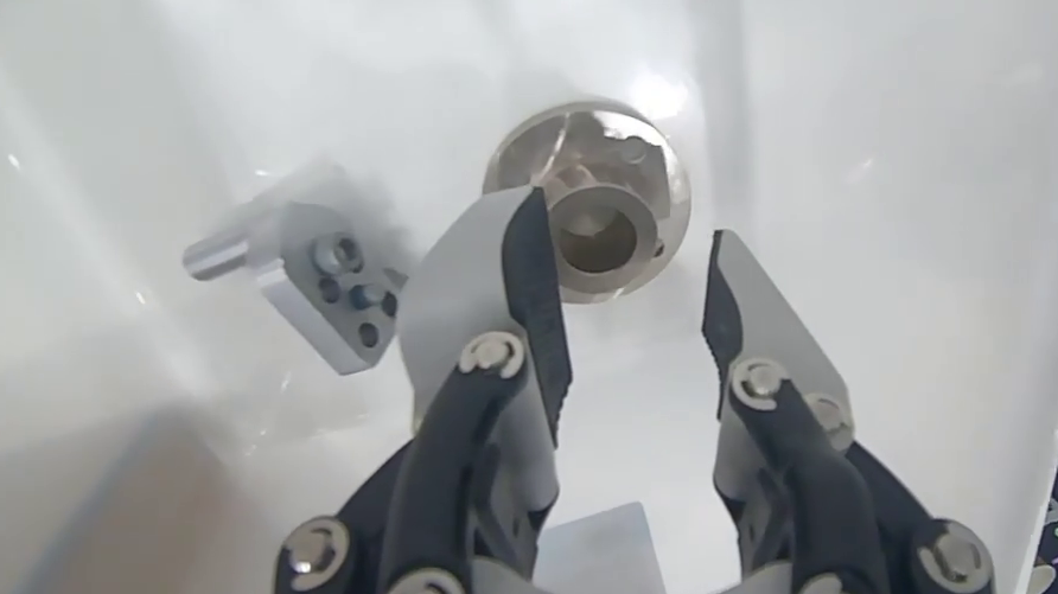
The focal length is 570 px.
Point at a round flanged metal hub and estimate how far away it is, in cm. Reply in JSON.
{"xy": [588, 195], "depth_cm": 14.0}
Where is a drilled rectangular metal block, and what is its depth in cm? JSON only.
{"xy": [335, 294], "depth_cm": 13.4}
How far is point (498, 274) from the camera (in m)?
0.107
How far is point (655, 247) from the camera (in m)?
0.147
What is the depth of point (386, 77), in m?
0.136
